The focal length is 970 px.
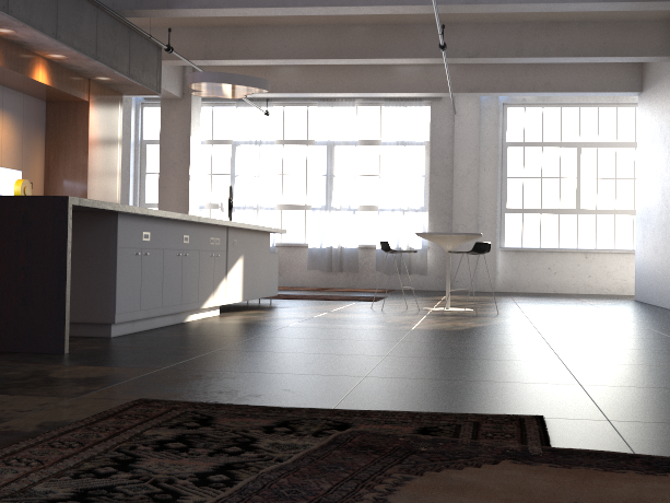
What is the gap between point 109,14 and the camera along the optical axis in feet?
36.1

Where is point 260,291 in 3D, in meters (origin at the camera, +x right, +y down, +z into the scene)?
(-0.89, 0.48, 11.63)

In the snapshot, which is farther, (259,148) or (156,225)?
(259,148)

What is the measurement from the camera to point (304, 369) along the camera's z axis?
5.36 m

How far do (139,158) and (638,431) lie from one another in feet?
57.9

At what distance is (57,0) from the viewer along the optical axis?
9.66 meters

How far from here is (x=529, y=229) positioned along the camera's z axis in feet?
63.2

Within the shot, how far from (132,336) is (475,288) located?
492 inches

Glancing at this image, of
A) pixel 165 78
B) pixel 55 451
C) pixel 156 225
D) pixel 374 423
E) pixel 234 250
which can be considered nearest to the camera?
pixel 55 451

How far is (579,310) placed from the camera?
1257 cm

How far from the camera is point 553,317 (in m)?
10.7

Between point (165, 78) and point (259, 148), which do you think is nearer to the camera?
point (165, 78)

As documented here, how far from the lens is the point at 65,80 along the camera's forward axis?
1103 cm

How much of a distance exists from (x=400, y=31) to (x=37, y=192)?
5.54 metres

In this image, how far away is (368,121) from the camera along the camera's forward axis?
64.2ft

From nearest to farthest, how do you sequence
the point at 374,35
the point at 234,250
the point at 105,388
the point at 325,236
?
1. the point at 105,388
2. the point at 234,250
3. the point at 374,35
4. the point at 325,236

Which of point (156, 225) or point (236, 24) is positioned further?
point (236, 24)

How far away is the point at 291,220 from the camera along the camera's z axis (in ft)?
65.0

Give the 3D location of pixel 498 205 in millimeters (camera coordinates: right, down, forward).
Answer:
(3265, -926, 19234)

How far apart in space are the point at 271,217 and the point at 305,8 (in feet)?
29.0

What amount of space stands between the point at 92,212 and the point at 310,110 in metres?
13.0

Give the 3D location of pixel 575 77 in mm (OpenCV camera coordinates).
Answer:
(4035, -2928, 16188)

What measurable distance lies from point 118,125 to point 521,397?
9298mm
